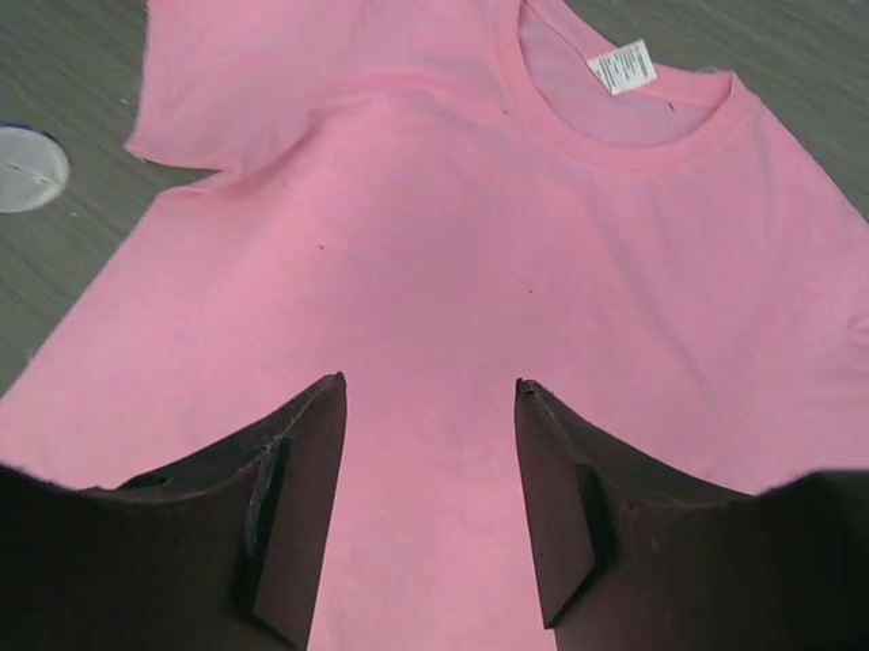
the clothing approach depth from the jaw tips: 22.9 centimeters.
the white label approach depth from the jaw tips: 30.2 centimeters.
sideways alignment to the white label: 13.8 centimeters to the right.
